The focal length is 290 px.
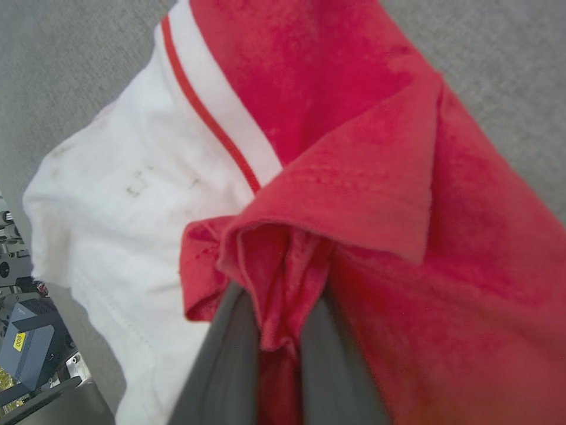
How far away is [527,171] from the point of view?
0.278ft

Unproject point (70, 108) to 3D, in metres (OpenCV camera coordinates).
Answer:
(-0.104, -0.051, 0.135)

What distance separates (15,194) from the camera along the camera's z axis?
0.15 metres

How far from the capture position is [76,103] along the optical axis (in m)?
0.13

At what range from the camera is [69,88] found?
5.32 inches

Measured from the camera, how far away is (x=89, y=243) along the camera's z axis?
11.8cm

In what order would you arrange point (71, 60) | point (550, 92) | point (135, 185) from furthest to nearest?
point (71, 60) > point (135, 185) > point (550, 92)

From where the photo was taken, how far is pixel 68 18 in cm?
13.6

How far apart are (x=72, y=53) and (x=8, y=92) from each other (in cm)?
5.3

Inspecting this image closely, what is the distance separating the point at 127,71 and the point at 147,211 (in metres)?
0.07

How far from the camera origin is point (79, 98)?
0.437 ft

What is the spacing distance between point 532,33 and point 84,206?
0.17m

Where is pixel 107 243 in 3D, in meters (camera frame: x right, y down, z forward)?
(-0.072, 0.013, 0.115)

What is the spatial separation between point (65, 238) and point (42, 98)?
79 mm

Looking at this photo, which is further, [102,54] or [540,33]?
[102,54]

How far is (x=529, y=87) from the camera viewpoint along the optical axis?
0.09m

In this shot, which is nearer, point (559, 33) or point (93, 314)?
point (559, 33)

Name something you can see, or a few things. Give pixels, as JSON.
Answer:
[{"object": "red sleeveless white-trimmed jersey", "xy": [489, 265]}]
